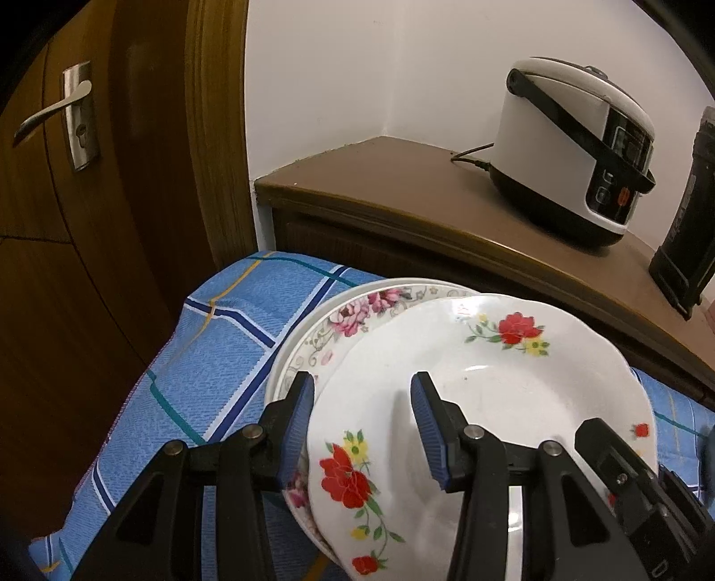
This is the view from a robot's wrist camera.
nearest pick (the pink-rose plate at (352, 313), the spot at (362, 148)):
the pink-rose plate at (352, 313)
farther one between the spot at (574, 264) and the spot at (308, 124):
the spot at (308, 124)
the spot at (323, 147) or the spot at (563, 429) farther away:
the spot at (323, 147)
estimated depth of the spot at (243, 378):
15.0 centimetres
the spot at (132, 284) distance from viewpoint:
32.9 centimetres
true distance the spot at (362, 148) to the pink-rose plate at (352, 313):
36.8 centimetres
